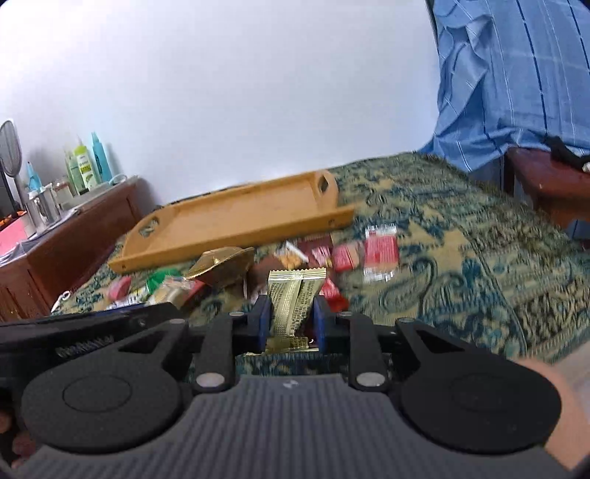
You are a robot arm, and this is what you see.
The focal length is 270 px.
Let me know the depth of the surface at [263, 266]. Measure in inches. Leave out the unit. 11.3
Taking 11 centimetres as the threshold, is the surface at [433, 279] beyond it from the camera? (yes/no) Yes.
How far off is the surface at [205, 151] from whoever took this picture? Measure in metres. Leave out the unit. 0.793
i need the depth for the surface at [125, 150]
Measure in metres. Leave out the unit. 0.789
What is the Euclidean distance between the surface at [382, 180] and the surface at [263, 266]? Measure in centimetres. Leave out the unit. 33.4
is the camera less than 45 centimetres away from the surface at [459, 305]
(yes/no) Yes.
